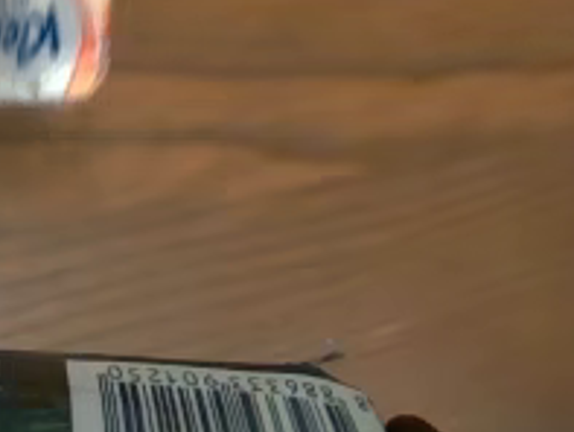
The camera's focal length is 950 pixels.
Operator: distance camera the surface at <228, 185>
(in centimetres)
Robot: I'd say 21.9 centimetres.
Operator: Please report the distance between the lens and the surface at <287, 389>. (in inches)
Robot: 3.3 inches, roughly.
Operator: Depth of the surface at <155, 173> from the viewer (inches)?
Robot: About 8.1 inches.
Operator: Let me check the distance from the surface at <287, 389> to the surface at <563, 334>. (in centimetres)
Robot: I'd say 23.8 centimetres.
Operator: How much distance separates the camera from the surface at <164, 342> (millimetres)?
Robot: Looks like 218 millimetres.
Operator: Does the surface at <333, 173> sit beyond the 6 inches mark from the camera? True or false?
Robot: True
